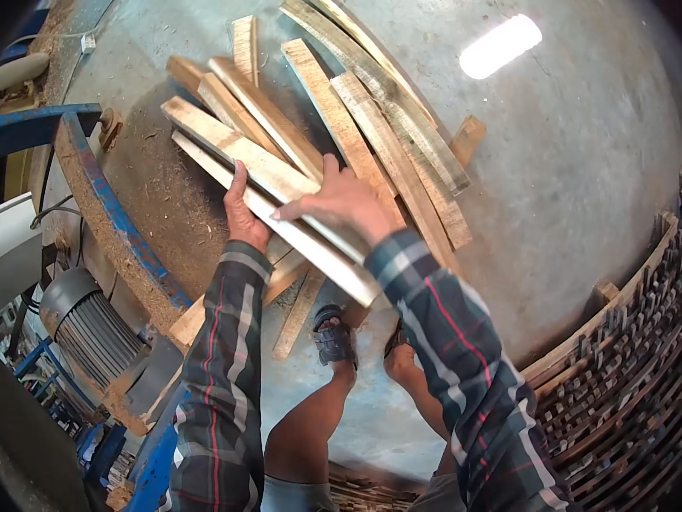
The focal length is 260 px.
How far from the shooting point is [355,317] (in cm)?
61.0

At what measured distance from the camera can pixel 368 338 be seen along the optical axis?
718 millimetres

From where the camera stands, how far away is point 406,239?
0.266 m

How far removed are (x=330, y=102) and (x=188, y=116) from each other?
0.281 metres

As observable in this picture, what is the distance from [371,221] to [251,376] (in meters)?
0.224

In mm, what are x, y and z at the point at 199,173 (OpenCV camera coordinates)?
(-341, -201, 546)

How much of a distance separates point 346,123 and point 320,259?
269mm

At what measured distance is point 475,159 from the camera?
49.7 centimetres

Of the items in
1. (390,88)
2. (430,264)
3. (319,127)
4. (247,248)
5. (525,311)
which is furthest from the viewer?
(525,311)

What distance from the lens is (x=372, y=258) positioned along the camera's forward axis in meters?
0.280

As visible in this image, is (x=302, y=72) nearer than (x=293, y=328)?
Yes

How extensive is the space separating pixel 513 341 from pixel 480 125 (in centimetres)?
63.3

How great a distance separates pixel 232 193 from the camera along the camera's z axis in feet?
1.194

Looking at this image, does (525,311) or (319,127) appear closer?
(319,127)

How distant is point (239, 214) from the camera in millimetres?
362

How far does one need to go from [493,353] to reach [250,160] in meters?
0.402

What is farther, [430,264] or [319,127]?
[319,127]

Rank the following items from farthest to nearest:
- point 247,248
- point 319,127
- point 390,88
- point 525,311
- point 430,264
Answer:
point 525,311
point 319,127
point 390,88
point 247,248
point 430,264

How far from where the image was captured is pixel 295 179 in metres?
0.357

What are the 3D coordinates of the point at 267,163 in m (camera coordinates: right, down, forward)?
(-0.109, -0.140, 0.367)

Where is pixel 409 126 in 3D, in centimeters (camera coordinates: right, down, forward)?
(12.4, -23.6, 42.6)

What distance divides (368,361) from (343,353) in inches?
5.45

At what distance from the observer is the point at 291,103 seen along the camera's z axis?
478mm
